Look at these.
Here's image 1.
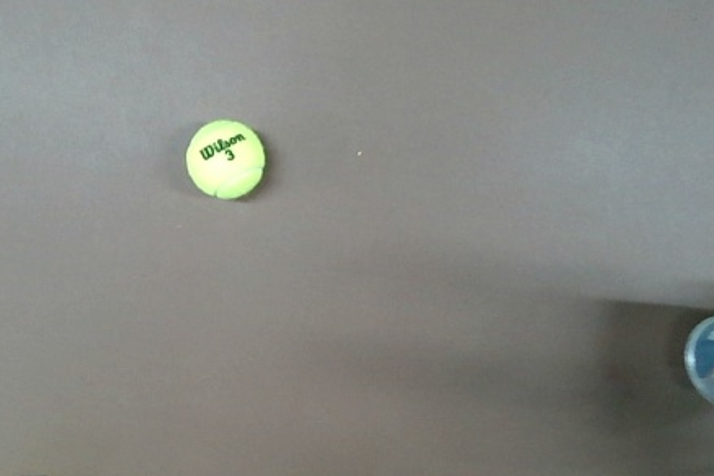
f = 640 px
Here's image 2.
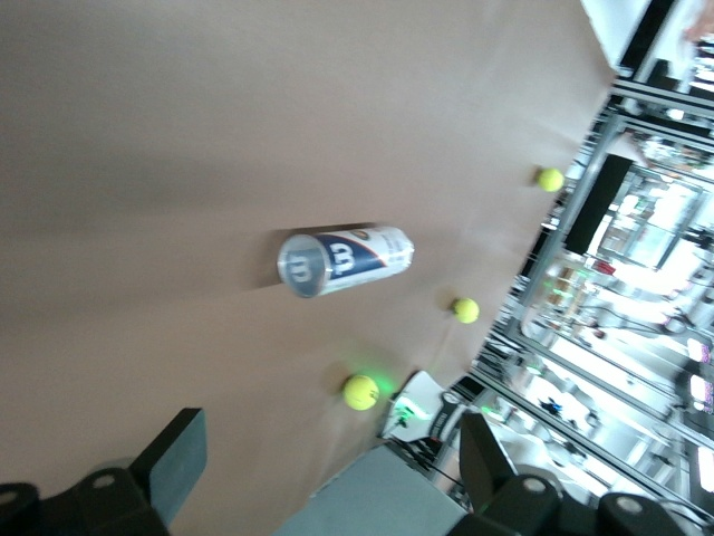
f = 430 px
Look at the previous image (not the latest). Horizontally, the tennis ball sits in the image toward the left.
